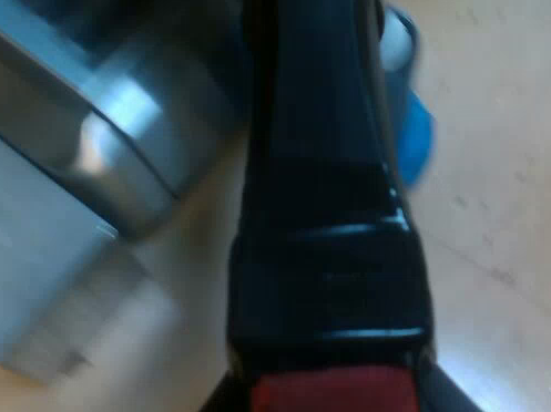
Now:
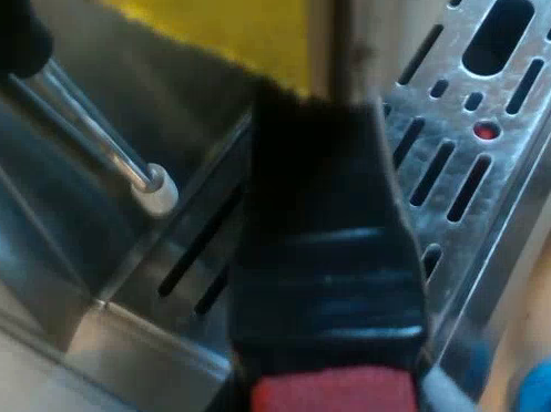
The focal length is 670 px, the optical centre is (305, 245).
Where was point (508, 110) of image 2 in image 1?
out of view
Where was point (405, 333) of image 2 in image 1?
moved
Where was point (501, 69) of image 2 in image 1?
out of view
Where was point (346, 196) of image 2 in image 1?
moved
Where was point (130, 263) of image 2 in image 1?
out of view
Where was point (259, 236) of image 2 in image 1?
moved
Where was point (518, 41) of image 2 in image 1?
out of view
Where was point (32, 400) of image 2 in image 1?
out of view
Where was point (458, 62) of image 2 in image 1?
out of view
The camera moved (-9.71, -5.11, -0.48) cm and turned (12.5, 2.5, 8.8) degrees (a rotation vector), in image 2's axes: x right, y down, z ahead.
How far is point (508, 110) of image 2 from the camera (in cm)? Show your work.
In image 1: out of view, so can't triangulate
Depth ≈ 28.8 cm
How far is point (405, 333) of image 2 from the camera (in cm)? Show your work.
In image 1: it moved, so can't triangulate
Depth ≈ 8.7 cm
